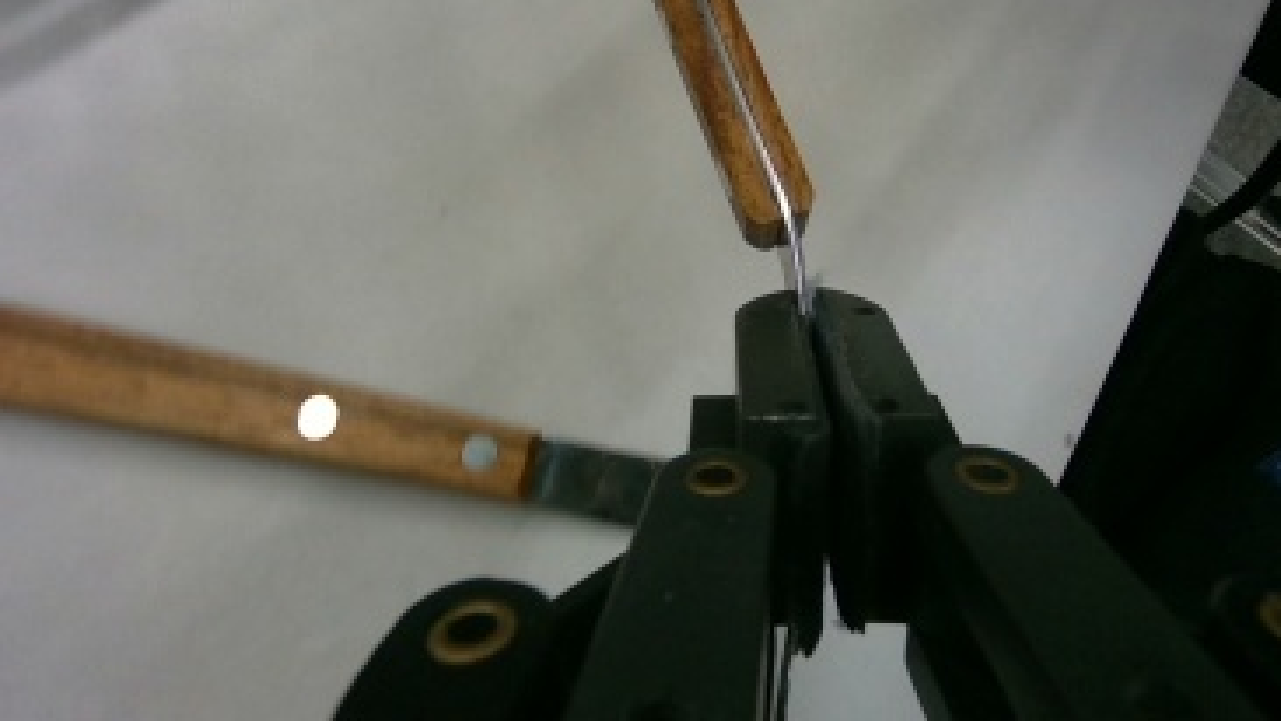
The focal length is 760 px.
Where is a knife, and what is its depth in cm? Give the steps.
Location: (85, 372)
Edges: (314, 460), (330, 381)
Apparent size = √((330 − 314)² + (460 − 381)²) = 81 px
Actual size ≈ 1.3 cm
Distance = focal length × actual size / apparent size = 760 × 1.3 / 81 = 12.2 cm
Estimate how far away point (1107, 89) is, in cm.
22.7
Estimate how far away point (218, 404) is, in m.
0.125
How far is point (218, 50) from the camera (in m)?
0.158
